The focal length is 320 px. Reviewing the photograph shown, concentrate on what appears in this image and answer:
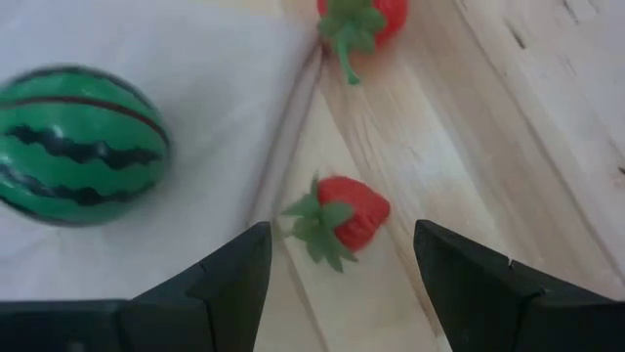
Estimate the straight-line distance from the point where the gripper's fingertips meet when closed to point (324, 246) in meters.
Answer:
0.023

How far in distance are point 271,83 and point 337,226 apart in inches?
2.80

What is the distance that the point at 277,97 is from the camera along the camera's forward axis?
0.142 metres

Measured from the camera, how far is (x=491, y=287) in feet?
0.221

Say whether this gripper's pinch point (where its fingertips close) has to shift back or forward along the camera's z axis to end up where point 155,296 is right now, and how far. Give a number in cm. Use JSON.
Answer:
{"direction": "back", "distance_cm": 5.1}

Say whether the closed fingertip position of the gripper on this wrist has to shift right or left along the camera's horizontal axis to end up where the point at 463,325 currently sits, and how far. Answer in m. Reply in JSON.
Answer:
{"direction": "right", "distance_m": 0.027}

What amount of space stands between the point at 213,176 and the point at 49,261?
0.301 ft

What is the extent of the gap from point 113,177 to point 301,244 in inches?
3.12

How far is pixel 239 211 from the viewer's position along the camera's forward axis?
0.135 m

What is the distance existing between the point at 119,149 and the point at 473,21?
0.164 m

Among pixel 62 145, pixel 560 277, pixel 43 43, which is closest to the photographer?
pixel 62 145

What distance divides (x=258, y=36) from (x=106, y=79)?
67 millimetres

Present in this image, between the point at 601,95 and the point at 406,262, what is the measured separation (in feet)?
0.373

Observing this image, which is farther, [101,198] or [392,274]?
[392,274]

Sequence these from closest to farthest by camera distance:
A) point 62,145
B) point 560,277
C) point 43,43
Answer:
point 62,145 < point 560,277 < point 43,43

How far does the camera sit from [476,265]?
0.073m

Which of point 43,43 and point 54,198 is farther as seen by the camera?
point 43,43

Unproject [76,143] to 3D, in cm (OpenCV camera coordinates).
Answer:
(-7.7, -1.1, 10.3)

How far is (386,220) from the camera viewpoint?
0.142m

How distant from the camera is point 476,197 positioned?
0.139 meters

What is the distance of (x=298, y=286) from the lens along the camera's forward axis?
142 mm

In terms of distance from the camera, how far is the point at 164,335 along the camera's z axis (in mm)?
45

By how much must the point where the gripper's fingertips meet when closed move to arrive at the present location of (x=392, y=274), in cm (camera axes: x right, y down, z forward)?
(2.4, 2.4, 2.9)

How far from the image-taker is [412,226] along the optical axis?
0.140 meters

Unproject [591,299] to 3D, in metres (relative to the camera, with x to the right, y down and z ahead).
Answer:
(0.049, 0.022, 0.056)

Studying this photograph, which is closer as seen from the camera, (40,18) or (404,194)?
(404,194)

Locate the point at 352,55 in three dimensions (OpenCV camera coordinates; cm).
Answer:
(1.9, -6.0, 15.6)
